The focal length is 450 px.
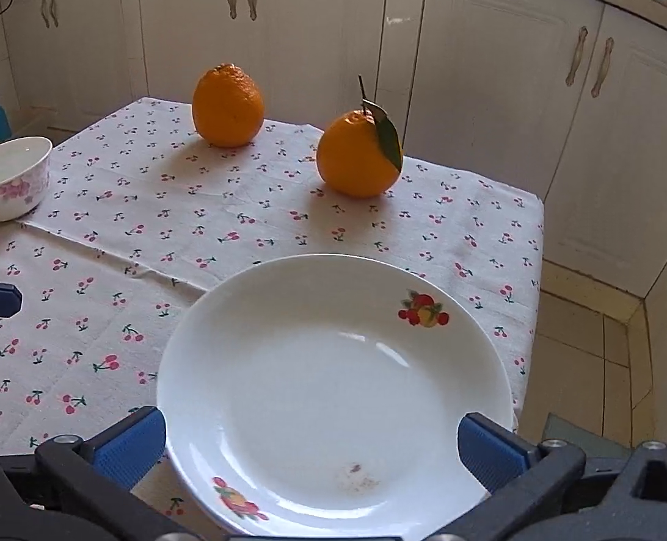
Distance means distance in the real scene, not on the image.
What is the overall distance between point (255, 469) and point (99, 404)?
0.370 ft

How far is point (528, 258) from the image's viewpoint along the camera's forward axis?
39.0cm

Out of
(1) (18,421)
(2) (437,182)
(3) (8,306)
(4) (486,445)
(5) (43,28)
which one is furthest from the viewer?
(5) (43,28)

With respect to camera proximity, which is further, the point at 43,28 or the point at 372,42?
the point at 43,28

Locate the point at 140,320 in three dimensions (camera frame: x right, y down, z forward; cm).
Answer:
(-13.3, 3.3, 29.5)

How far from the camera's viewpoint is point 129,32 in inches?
46.85

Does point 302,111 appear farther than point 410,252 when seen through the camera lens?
Yes

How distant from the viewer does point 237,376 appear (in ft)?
0.82

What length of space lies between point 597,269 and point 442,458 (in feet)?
3.53

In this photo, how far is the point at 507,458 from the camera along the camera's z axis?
0.10 meters

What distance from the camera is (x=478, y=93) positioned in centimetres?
95.3

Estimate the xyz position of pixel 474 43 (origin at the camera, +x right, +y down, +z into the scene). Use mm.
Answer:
(314, -506, 885)

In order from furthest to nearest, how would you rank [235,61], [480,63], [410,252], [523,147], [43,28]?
[43,28] → [235,61] → [523,147] → [480,63] → [410,252]

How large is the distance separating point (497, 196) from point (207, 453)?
1.279 ft

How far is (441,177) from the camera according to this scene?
0.48m

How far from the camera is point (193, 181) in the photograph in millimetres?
437

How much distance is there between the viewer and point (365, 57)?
1009 mm

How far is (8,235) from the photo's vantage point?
1.173 feet

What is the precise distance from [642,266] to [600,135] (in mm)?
377

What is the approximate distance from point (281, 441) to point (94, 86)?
63.45 inches

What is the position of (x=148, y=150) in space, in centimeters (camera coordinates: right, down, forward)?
(-21.1, -14.1, 48.2)

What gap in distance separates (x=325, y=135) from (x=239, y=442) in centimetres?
29.0

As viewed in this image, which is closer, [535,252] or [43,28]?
[535,252]
